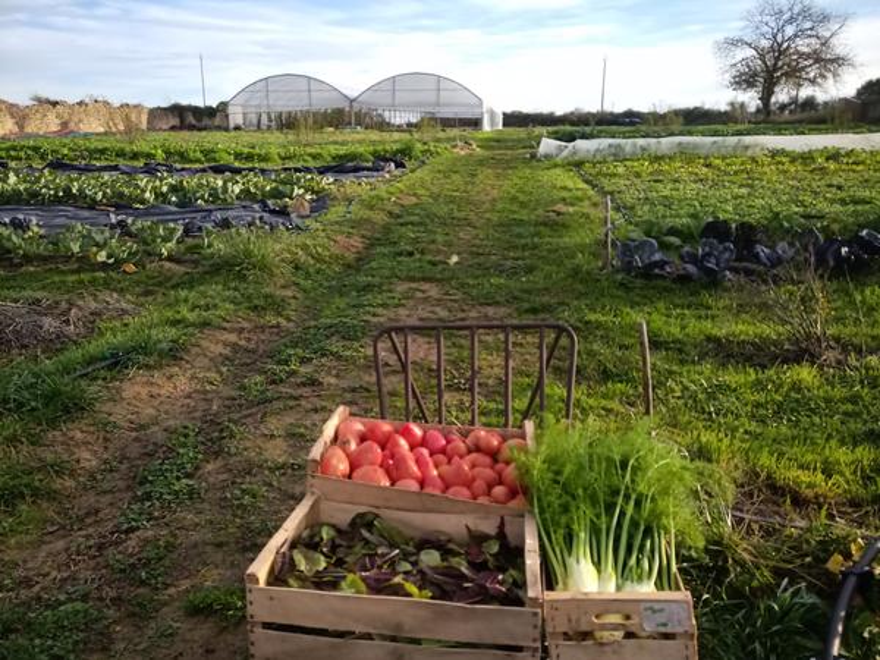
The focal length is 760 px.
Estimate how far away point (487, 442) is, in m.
3.148
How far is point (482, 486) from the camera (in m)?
2.814
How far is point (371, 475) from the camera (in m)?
2.803
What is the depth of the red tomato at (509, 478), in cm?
282.1
